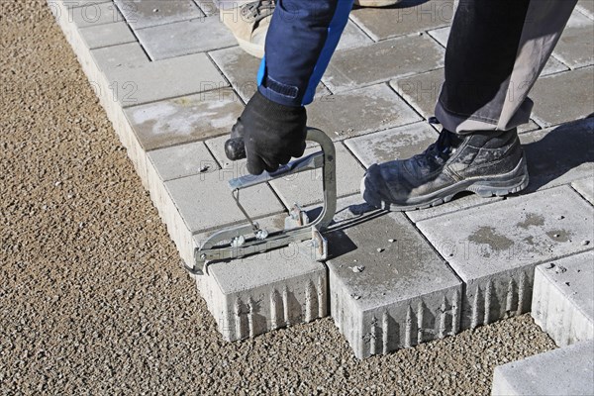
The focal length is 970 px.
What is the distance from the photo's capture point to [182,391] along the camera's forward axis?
3146 mm

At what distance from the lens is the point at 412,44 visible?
16.0ft

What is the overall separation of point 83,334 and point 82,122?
158 centimetres

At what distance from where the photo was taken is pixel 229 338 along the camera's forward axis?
334cm

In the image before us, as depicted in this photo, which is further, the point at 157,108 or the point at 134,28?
the point at 134,28

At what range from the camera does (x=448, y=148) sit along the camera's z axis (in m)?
3.60

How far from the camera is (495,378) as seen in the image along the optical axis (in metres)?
2.87

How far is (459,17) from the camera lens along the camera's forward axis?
333 cm

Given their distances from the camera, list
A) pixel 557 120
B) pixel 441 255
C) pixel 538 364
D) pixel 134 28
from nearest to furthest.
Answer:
pixel 538 364, pixel 441 255, pixel 557 120, pixel 134 28

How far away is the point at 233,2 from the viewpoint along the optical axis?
4.99 meters

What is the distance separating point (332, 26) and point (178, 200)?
3.88 feet

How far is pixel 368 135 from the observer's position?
4.09 metres

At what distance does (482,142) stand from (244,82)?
142 centimetres

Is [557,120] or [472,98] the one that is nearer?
[472,98]

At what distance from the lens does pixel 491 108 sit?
11.1 feet

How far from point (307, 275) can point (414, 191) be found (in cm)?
56

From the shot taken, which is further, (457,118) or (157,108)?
(157,108)

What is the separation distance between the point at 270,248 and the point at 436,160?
72 centimetres

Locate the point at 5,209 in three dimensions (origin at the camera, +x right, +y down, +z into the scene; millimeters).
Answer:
(-1230, 48, 4098)

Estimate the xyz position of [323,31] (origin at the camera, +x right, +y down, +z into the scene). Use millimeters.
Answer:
(75, -475, 2768)

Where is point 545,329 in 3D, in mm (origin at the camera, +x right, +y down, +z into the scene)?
(850, 448, 3318)

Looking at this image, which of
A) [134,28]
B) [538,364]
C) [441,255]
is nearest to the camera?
[538,364]

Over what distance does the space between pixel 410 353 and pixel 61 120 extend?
229 cm
